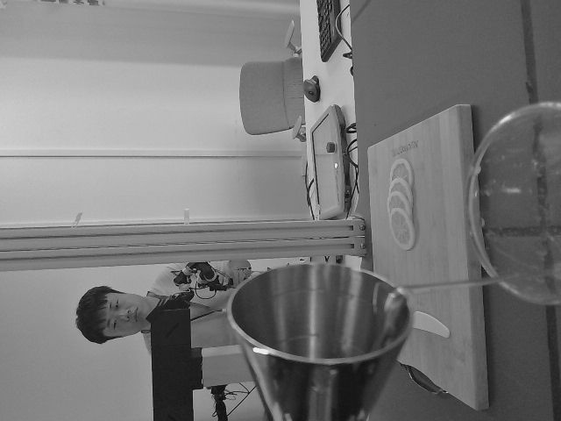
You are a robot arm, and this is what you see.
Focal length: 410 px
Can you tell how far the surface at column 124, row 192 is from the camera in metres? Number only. 2.51
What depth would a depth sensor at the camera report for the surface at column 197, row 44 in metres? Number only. 2.69
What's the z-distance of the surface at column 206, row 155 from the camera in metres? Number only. 2.63
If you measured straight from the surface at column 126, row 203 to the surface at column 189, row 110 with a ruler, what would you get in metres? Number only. 0.71
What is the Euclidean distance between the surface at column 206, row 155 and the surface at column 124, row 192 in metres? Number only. 0.55
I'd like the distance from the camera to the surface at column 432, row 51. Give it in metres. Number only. 0.51
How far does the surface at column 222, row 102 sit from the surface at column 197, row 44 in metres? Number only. 0.42
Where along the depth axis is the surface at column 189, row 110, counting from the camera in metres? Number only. 2.64
